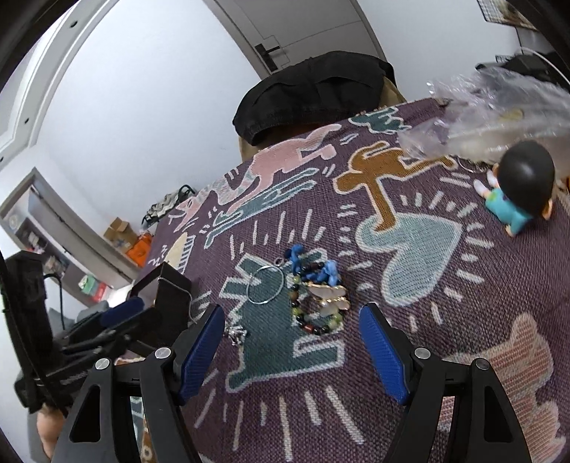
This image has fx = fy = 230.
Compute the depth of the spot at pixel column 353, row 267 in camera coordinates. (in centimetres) 21.4 centimetres
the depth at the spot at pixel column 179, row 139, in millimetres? 1612 millimetres
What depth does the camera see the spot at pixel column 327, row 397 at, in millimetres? 141 millimetres
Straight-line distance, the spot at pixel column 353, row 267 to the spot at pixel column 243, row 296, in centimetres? 13.3 centimetres
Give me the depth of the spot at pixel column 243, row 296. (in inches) 10.3 inches
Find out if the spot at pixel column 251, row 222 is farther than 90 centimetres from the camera no
